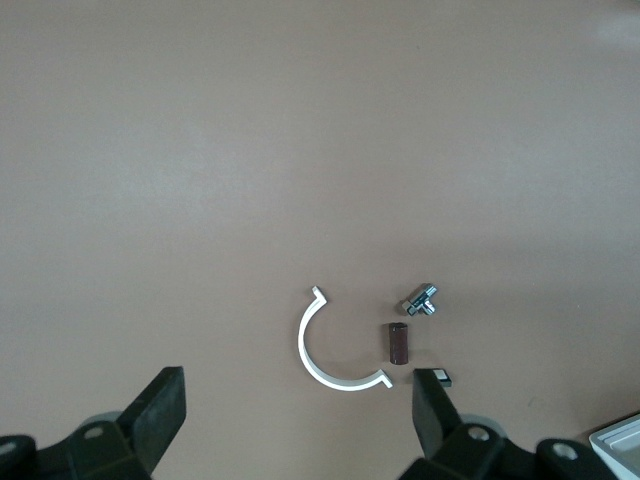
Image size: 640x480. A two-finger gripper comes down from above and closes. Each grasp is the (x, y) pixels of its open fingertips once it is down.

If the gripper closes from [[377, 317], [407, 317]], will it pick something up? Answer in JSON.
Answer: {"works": false, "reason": "slips"}

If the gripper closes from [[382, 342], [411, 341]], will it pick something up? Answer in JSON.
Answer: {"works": true}

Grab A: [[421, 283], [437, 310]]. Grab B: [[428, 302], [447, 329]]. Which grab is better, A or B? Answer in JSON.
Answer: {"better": "A", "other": "finger_hits_object"}

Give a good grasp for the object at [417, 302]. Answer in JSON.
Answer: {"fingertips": [[411, 288], [433, 317]]}

